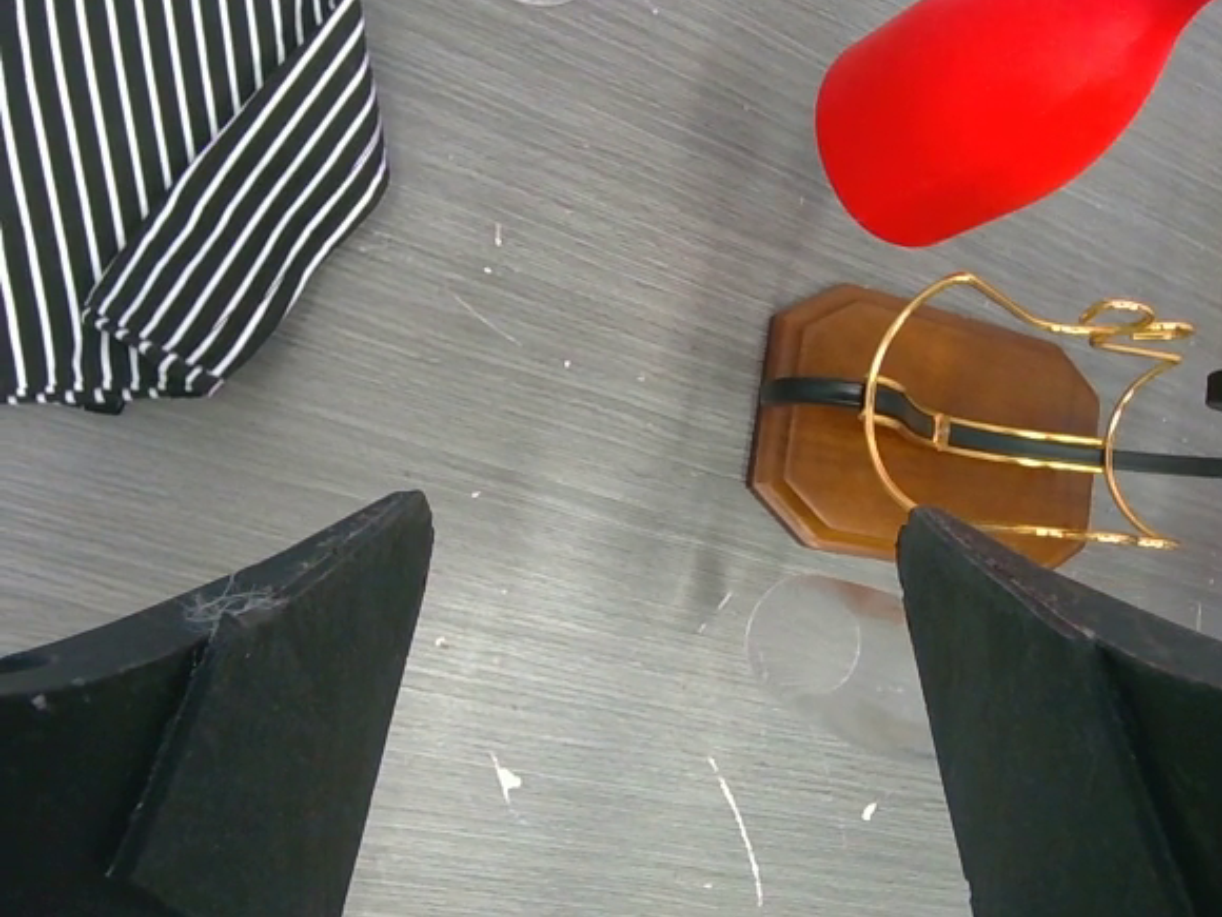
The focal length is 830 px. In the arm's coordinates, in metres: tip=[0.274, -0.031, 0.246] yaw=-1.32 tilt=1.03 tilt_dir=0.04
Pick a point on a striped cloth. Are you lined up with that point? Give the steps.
Striped cloth: at (194, 142)
Where the gripper would land if lowered straight down: (490, 512)
Offset right in the image ≈ -0.123 m
Offset up in the image ≈ 0.143 m
Image right, in the arm's axes = (cos(yaw), sin(yaw)) = (cos(-1.32), sin(-1.32)) = (0.248, -0.969)
Image up, in the arm's axes = (-sin(yaw), cos(yaw)) = (0.969, 0.248)
Move = offset right · image right + offset up · image up = -0.123 · (0.248, -0.969) + 0.143 · (0.969, 0.248) = (0.108, 0.155) m
Goal = tip + move = (0.274, -0.031) + (0.108, 0.155) = (0.382, 0.124) m
Length of the move = √(0.108² + 0.155²) = 0.189 m
Lined up (within 0.02 m)? 0.189 ≥ 0.02, so no
